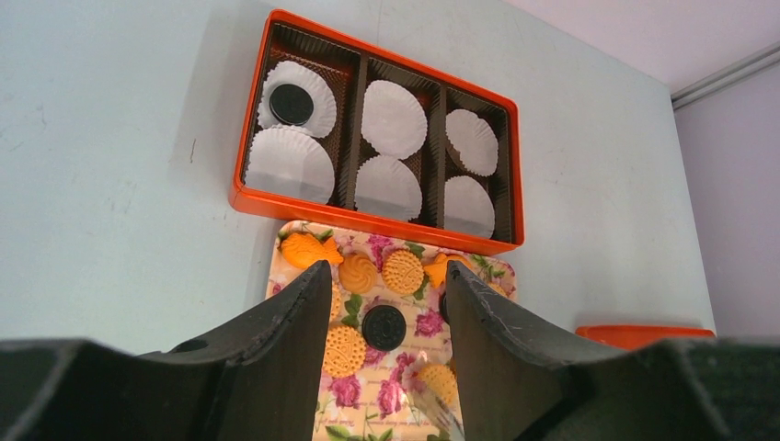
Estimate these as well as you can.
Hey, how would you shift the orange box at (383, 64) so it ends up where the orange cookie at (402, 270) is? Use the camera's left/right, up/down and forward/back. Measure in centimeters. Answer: 2 cm to the right / 23 cm down / 3 cm back
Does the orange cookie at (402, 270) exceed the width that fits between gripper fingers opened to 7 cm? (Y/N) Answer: N
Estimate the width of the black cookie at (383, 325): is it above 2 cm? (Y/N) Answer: Y
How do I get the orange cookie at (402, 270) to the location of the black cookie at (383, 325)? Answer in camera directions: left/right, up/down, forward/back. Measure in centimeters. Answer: 2 cm to the left / 5 cm down / 3 cm back
